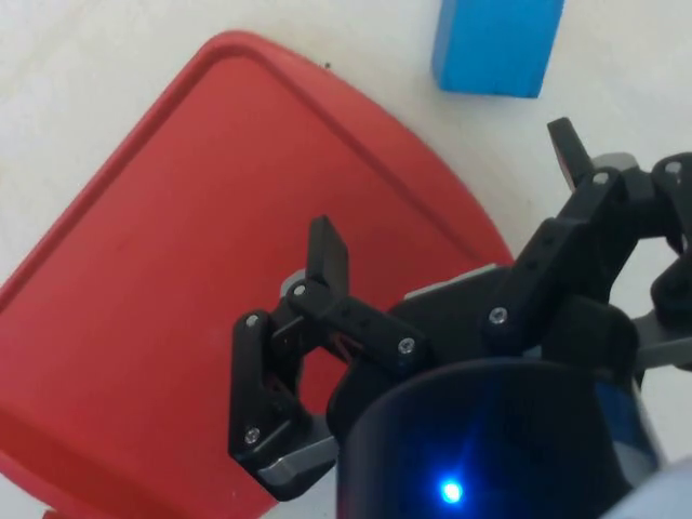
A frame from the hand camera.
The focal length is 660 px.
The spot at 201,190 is 0.000 m above the table.
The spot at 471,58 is 0.051 m above the table.
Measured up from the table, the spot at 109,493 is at 0.020 m.
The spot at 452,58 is 0.051 m above the table.
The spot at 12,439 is 0.018 m above the table.
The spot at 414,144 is 0.026 m above the table.
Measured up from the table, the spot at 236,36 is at 0.016 m.
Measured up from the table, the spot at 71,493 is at 0.030 m.
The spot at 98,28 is 0.000 m above the table.
